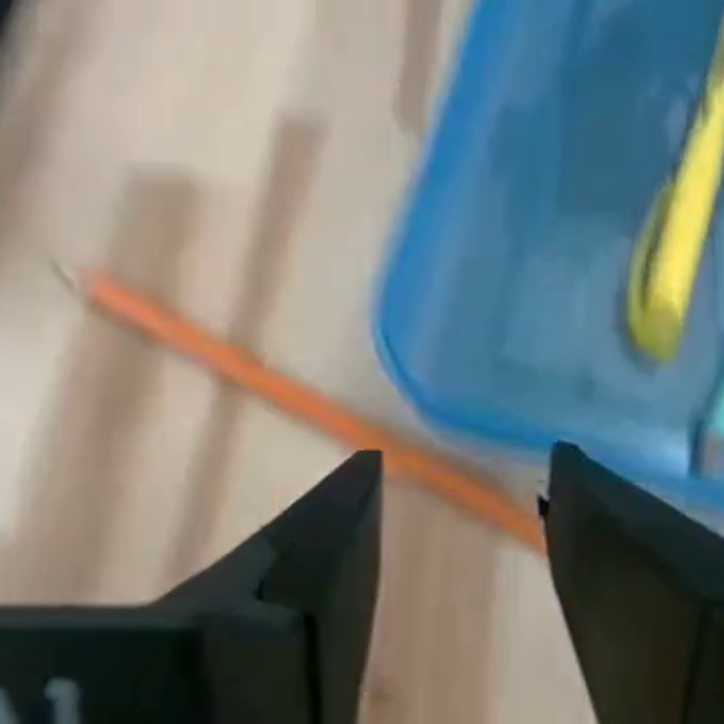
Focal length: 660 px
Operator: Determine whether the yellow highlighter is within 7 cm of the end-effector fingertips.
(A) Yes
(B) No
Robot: B
